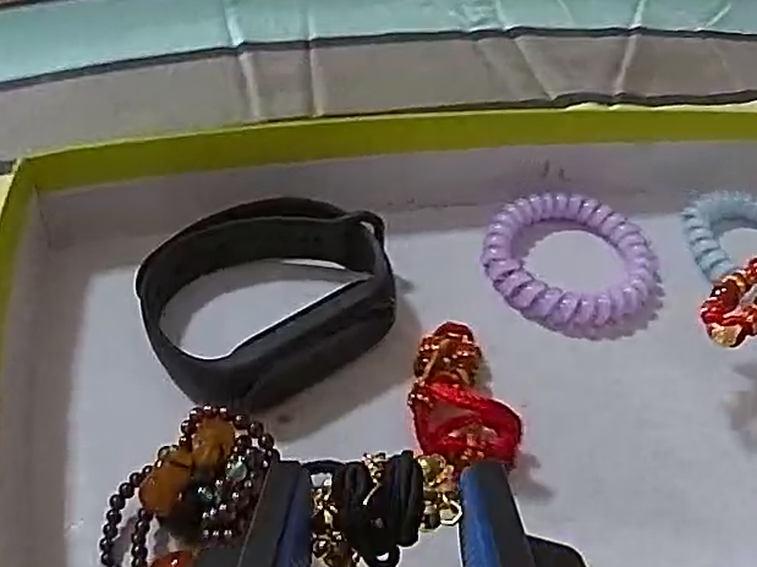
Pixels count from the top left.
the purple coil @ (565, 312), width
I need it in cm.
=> 5.1 centimetres
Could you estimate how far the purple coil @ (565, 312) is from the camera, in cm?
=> 19.8 centimetres
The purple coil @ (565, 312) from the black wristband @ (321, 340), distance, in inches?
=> 2.7 inches
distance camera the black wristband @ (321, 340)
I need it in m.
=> 0.173 metres
